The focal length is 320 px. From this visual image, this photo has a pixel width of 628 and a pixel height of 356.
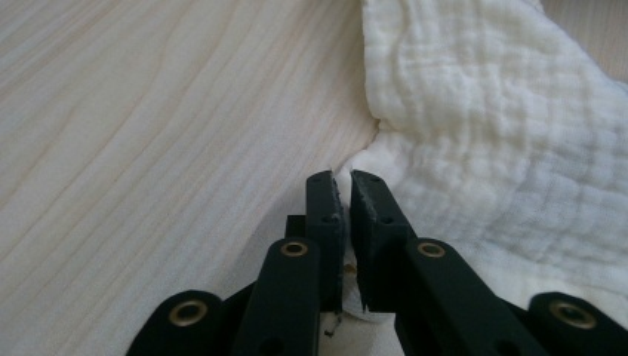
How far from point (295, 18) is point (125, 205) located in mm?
113

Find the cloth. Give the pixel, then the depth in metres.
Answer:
(502, 134), 0.094 metres

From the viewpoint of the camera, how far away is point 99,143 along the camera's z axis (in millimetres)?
124

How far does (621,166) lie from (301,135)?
99mm

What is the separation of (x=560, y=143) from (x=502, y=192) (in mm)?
20

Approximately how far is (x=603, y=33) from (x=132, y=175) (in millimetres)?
232

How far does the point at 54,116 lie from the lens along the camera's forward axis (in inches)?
5.02

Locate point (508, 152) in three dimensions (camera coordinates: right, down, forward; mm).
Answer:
(57, -8, 94)

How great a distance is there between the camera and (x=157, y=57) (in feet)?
0.468

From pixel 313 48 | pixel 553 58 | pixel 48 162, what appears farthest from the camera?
pixel 313 48

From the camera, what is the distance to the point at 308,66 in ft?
0.473

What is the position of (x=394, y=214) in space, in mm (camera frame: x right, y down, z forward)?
(20, 9, 79)

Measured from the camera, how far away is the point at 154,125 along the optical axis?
0.128 m

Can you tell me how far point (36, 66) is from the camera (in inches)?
5.41

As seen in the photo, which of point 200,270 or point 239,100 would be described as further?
point 239,100

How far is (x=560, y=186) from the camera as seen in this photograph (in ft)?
0.299

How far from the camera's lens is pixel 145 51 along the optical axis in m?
0.144
